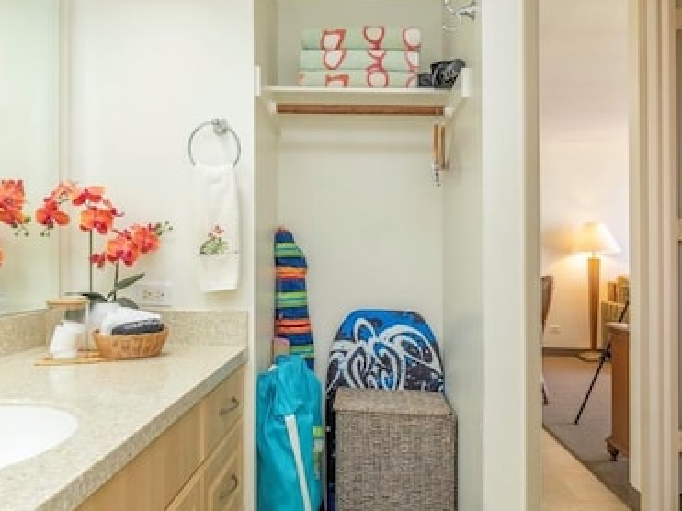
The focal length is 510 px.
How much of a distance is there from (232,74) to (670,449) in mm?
2444

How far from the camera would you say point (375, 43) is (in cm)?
208

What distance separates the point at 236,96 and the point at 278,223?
65cm

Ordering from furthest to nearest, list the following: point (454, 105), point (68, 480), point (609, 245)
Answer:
point (609, 245) > point (454, 105) > point (68, 480)

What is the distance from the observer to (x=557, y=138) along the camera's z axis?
6486 mm

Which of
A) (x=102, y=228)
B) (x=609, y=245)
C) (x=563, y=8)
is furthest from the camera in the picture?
(x=609, y=245)

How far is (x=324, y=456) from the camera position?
197cm

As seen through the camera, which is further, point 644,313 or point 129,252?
point 644,313

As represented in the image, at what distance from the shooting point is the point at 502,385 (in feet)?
4.79

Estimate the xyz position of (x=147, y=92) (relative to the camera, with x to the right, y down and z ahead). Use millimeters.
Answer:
(-683, -567, 1801)

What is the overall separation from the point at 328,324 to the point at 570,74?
3.04 m

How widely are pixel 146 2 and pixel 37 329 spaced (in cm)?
118

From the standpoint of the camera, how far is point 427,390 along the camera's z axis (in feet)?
7.04

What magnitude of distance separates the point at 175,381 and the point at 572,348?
6.73m

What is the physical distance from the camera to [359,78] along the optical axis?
6.73 feet

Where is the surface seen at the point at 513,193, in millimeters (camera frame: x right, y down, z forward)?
(494, -172, 1488)

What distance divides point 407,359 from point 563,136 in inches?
205

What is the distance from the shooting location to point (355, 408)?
1.85m

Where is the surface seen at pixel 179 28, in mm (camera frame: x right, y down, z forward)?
(-570, -789, 1810)

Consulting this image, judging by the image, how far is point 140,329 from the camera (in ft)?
4.71

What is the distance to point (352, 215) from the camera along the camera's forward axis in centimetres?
231

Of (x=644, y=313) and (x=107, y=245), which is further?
(x=644, y=313)

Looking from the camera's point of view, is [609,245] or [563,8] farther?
[609,245]
